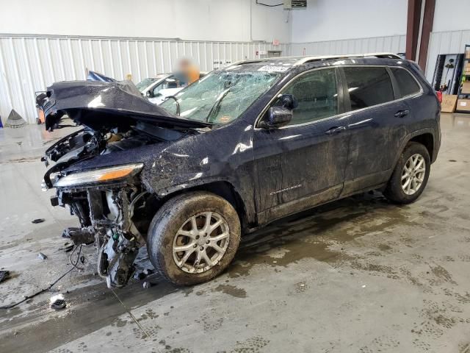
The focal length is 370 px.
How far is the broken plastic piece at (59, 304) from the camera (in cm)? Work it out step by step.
Edges: (50, 305), (66, 304)
Real size ≈ 11.4 cm
Apparent size = √((66 − 50)² + (305 − 304)²) = 16 px
Distance = focal length × real size ÷ apparent size = 370 × 11.4 ÷ 16 = 263.6 cm
